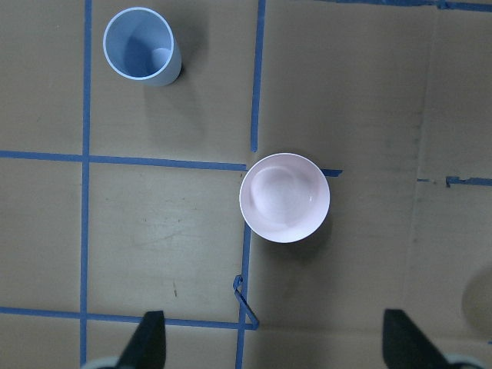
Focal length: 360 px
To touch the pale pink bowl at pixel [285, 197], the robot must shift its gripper 2 in right, 0 in up and 14 in forward.
